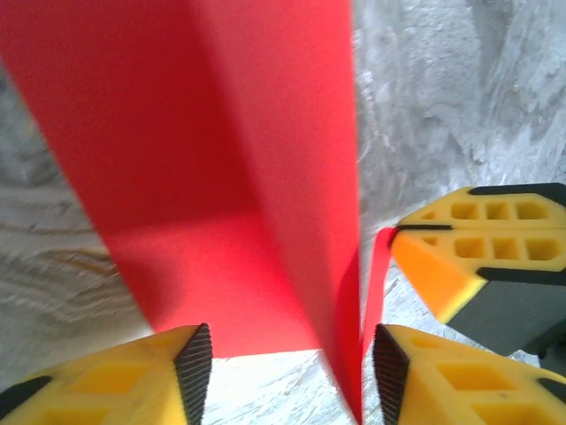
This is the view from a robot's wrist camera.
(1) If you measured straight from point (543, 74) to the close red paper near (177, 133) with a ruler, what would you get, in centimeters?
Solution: approx 35.2 cm
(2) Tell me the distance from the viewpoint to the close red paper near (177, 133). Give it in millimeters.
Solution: I'd say 84 mm.
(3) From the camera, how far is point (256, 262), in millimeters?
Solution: Depth: 115 mm.
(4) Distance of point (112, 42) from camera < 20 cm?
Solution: Yes.
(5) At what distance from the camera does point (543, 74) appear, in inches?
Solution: Approximately 12.0 in.
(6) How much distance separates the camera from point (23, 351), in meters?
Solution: 0.076 m, roughly.
